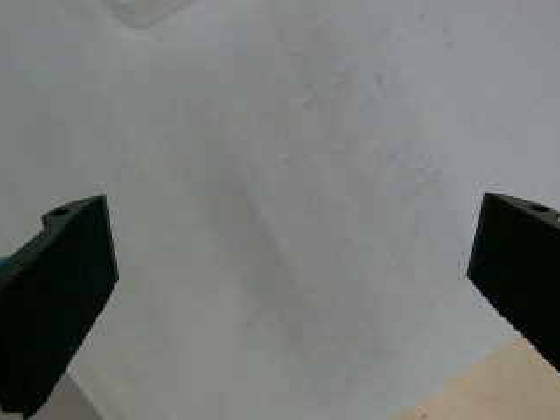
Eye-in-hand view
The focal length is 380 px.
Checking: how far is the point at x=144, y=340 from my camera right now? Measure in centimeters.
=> 20.7 centimeters
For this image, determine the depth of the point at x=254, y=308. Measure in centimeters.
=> 21.6 centimeters
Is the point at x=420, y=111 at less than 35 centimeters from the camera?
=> Yes
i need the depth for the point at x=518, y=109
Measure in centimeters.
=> 23.3 centimeters
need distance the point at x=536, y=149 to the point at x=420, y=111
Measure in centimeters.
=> 7.6 centimeters
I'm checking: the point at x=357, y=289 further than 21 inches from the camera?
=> No
